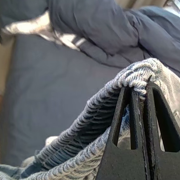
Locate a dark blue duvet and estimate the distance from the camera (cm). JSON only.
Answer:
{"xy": [115, 27], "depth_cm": 107.9}

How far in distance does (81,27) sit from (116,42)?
198 mm

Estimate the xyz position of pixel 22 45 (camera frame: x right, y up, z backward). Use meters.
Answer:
(-0.341, 0.231, -1.132)

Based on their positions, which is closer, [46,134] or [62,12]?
[46,134]

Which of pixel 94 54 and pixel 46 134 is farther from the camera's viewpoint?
pixel 94 54

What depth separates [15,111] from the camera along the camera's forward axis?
2.815 ft

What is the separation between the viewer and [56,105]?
3.033 ft

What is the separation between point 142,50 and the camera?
1155mm

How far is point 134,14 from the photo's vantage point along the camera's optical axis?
1115mm

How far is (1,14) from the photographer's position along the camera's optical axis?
1235mm

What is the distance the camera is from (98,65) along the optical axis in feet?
3.733

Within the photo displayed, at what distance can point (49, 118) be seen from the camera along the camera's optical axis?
0.873m

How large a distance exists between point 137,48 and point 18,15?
26.26 inches

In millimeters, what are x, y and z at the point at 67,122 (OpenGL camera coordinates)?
(-90, -135, -882)

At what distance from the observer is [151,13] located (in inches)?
47.76

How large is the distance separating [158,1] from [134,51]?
849 millimetres

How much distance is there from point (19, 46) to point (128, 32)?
56.5 cm
